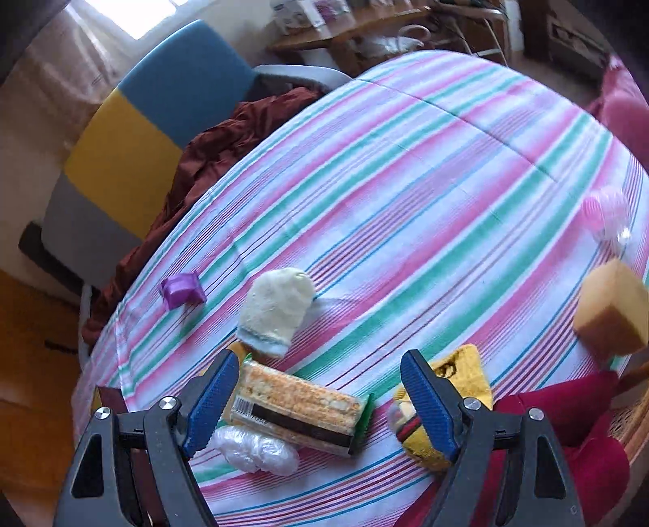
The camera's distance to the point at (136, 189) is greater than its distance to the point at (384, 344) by 500 mm.
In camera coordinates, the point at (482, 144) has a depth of 202 mm.
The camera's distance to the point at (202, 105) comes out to 616 mm.
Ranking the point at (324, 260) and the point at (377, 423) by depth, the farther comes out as the point at (324, 260).
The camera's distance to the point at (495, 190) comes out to 183 mm.
